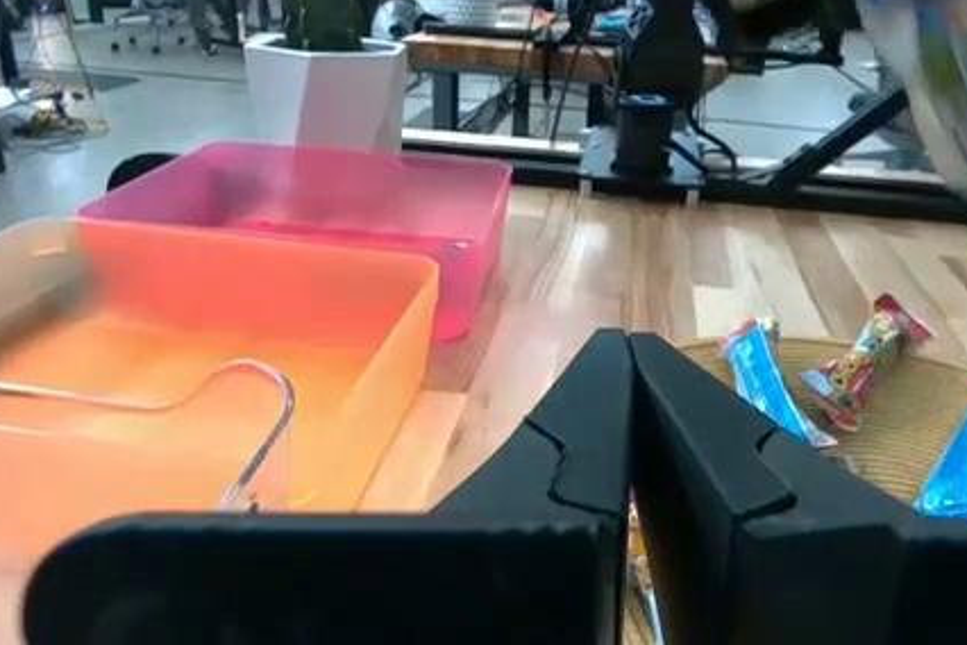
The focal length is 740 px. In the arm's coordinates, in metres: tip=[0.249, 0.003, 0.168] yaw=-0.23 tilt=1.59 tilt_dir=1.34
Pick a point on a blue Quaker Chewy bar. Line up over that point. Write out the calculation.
Blue Quaker Chewy bar: at (750, 341)
Spot straight below the gripper: below the picture
Error right in the picture: about 0.099 m
Error up in the picture: about 0.283 m
Picture right, in the arm's axes = (cos(yaw), sin(yaw)) = (cos(-0.23), sin(-0.23)) = (0.974, -0.228)
Picture up, in the arm's axes = (-sin(yaw), cos(yaw)) = (0.228, 0.974)
Move = error right * picture right + error up * picture up = 0.099 * (0.974, -0.228) + 0.283 * (0.228, 0.974) = (0.161, 0.253) m
New position = tip + move = (0.249, 0.003) + (0.161, 0.253) = (0.410, 0.256) m
Distance to move = sqrt(0.161^2 + 0.253^2) = 0.300 m
Already lined up (within 0.02 m)? 0.300 >= 0.02, so no
